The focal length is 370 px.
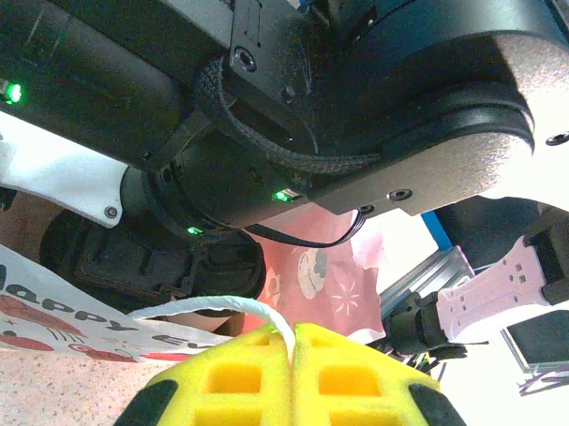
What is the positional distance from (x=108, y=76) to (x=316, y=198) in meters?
0.06

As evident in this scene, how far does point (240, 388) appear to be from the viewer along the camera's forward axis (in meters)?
0.07

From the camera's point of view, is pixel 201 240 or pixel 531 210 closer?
pixel 201 240

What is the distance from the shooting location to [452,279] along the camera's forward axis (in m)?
0.73

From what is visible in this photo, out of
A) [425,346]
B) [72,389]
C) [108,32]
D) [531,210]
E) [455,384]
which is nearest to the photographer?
[108,32]

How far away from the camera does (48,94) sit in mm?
91

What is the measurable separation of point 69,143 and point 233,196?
99 millimetres

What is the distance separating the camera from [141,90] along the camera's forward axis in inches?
3.75

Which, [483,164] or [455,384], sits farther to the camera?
[455,384]

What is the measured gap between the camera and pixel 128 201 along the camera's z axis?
180mm

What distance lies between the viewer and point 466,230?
77.0 centimetres

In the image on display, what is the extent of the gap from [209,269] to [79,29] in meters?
0.20

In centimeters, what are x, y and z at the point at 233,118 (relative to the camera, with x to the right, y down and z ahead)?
(-1.3, -2.4, 9.1)

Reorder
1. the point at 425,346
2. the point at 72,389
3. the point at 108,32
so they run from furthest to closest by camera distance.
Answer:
the point at 425,346 > the point at 72,389 > the point at 108,32

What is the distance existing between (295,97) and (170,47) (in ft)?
0.11

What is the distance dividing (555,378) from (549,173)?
2.550 feet

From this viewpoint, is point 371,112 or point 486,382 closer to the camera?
point 371,112

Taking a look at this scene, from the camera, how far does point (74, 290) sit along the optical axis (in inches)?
5.80

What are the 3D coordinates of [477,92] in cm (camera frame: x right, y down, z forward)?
(4.3, -2.7, 7.9)

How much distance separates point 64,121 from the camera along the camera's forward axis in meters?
0.10

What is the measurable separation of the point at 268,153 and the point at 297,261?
0.637 ft

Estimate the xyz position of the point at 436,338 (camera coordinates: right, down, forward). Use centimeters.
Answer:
(19.6, 16.2, 46.8)

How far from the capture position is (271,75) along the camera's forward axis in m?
0.09
